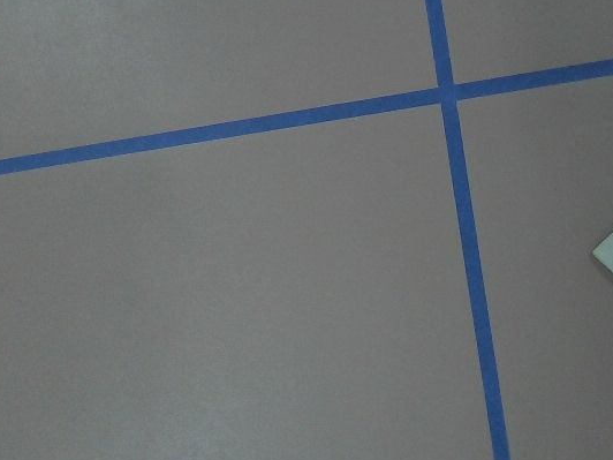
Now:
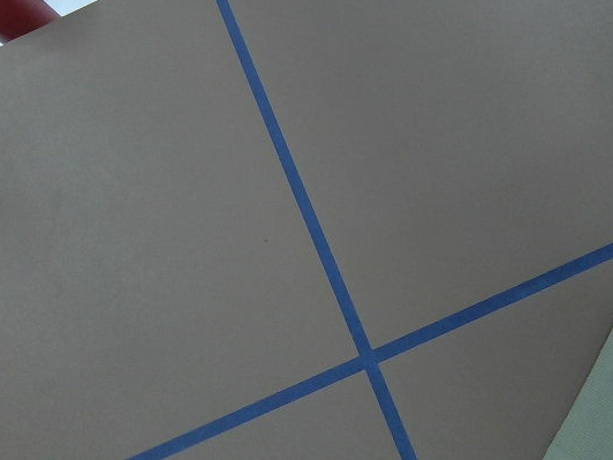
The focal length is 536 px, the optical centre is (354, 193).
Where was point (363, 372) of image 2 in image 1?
[438, 106]
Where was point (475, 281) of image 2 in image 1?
[596, 38]
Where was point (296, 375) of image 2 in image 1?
[364, 90]
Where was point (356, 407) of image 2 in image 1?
[422, 139]
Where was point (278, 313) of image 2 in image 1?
[358, 17]
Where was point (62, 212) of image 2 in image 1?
out of view
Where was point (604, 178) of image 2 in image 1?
out of view
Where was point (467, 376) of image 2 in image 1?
[553, 137]
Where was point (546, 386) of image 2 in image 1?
out of view
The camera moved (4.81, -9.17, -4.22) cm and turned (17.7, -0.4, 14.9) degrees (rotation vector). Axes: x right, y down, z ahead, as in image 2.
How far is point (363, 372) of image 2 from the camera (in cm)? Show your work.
Same point in image 1: (438, 106)
Lens distortion: small
Corrected for the turn = (438, 106) rotated by (-17.7, 0.4, -14.9) degrees = (438, 252)
Shift in y = 252 - 372 = -120 px
Pixels from centre = 252 - 193 = 59 px
Depth = (focal length * move down - pixels from centre * move ahead) / shift = (536 * (-9.17) - 59 * (-4.22)) / (-120) = (-4915.12 - (-248.98)) / (-120) = -4666.14 / (-120) = 38.9 cm
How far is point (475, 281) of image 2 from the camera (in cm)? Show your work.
Same point in image 1: (596, 38)
Lens distortion: small
Corrected for the turn = (596, 38) rotated by (-17.7, 0.4, -14.9) degrees = (562, 152)
Shift in y = 152 - 281 = -129 px
Pixels from centre = 152 - 193 = -41 px
Depth = (focal length * move down - pixels from centre * move ahead) / shift = (536 * (-9.17) - (-41) * (-4.22)) / (-129) = (-4915.12 - 173.02) / (-129) = -5088.14 / (-129) = 39.4 cm
